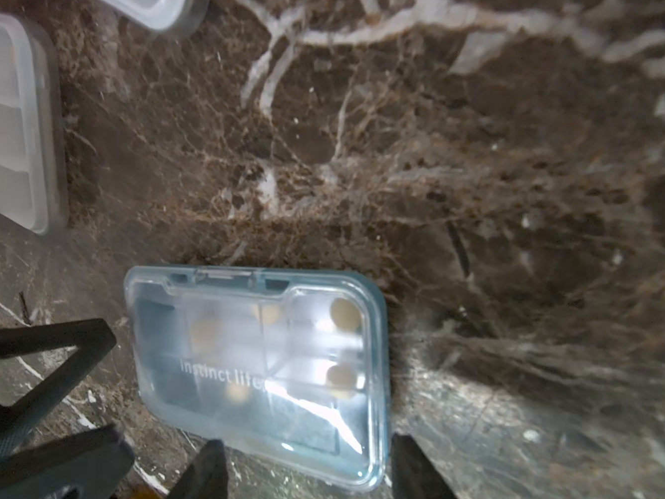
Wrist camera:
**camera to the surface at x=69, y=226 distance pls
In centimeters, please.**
18 cm.

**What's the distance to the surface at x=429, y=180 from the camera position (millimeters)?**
103 mm.

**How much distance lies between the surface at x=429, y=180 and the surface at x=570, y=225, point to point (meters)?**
0.04 m.

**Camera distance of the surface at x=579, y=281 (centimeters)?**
9 cm.

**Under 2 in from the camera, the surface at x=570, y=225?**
No.

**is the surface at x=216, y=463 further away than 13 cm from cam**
No.

